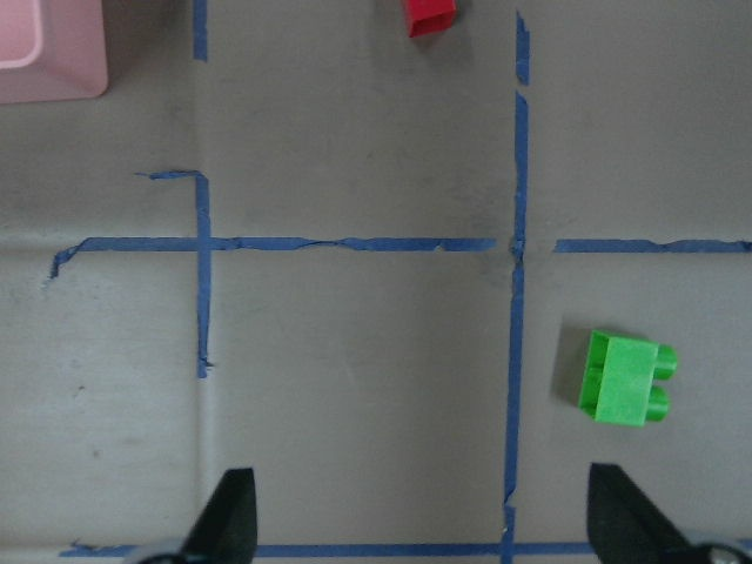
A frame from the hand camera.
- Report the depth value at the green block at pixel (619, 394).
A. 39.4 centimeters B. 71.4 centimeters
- A.
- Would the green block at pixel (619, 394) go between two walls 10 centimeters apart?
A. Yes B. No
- A.
